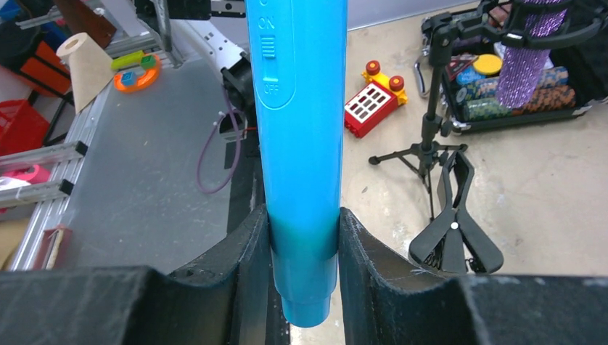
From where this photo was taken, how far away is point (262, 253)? 3.5 in
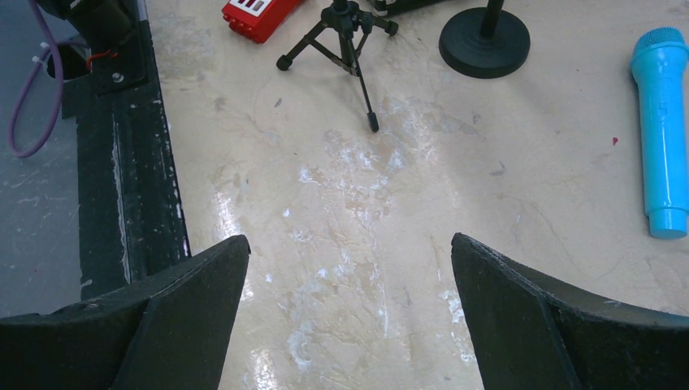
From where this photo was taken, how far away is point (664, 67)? 14.3 in
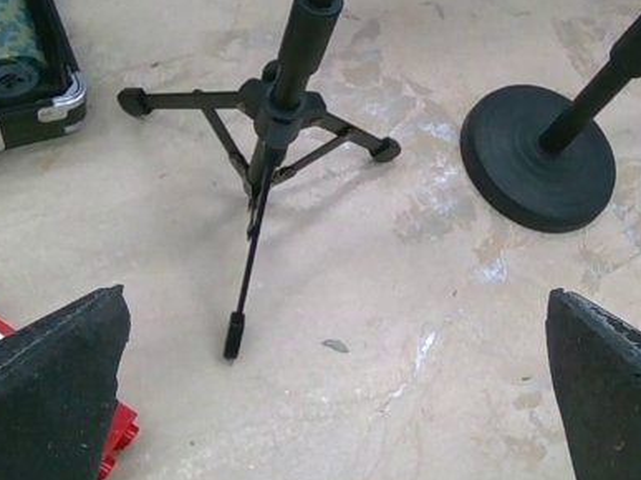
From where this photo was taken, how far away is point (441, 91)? 18.9 in
